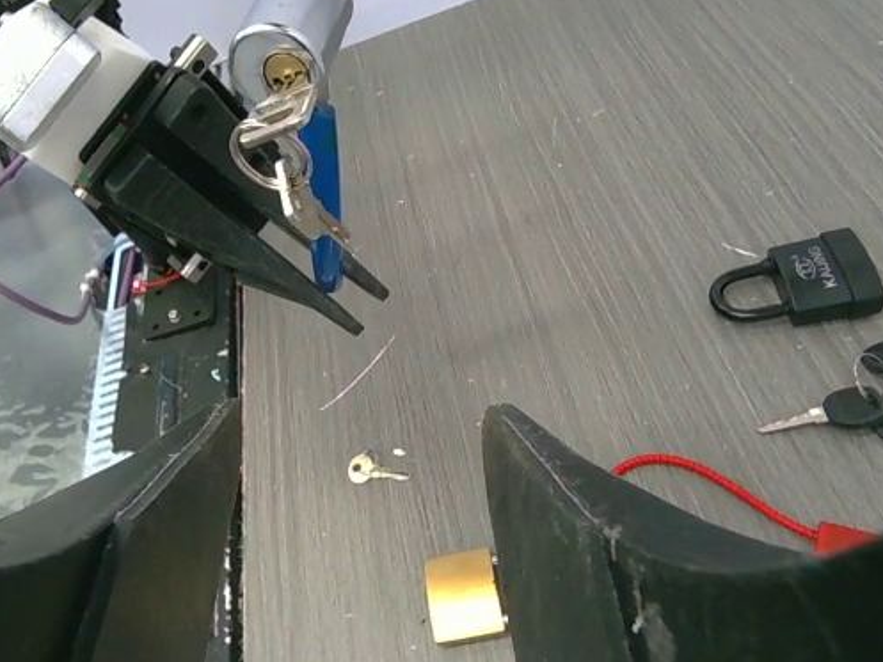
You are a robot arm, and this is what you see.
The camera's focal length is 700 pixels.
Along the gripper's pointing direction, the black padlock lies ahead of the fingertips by 8.3 in.
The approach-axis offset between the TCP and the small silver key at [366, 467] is 5.9 in.
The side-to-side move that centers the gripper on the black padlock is 10.8 in to the right.
